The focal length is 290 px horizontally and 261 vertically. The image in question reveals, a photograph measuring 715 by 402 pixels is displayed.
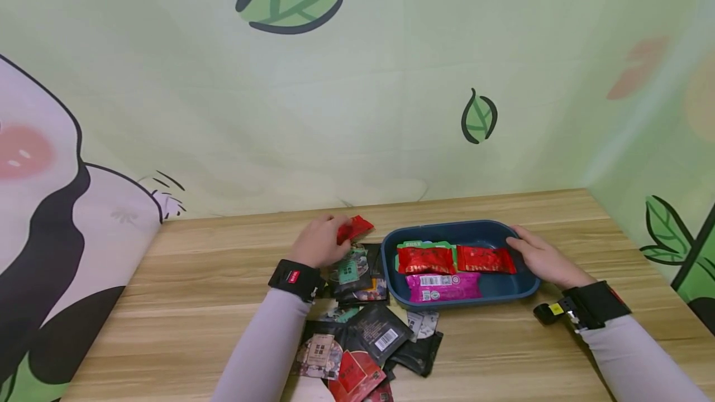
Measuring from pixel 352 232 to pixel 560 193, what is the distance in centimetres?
48.0

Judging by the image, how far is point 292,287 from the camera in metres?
0.443

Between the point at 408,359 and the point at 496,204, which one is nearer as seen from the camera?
the point at 408,359

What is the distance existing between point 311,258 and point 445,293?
0.227m

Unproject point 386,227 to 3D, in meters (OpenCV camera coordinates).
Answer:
(0.052, 0.063, 0.619)

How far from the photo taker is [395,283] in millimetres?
536

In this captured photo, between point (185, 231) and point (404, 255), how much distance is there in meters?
0.522

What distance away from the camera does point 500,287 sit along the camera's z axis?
1.670 ft

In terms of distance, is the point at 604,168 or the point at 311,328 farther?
the point at 604,168

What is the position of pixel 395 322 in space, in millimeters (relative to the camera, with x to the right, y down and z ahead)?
(53, 216, 461)

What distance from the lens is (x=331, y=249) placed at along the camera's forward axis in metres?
0.509

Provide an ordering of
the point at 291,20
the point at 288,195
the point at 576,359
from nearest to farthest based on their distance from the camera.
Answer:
the point at 291,20, the point at 576,359, the point at 288,195

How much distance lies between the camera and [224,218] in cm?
69.1

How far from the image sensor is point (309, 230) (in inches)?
20.47

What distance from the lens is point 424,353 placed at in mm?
442

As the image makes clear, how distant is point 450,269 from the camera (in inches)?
19.19

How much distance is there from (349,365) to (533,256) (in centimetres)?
33.4

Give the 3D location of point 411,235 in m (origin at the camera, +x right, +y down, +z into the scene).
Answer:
(0.094, 0.073, 0.552)

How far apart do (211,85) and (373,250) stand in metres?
0.413

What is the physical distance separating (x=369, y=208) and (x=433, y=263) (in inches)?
9.43

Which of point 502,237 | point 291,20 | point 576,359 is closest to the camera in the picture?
point 291,20

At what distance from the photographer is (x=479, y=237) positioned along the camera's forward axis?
0.549 m

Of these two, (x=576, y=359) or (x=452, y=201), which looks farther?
(x=452, y=201)
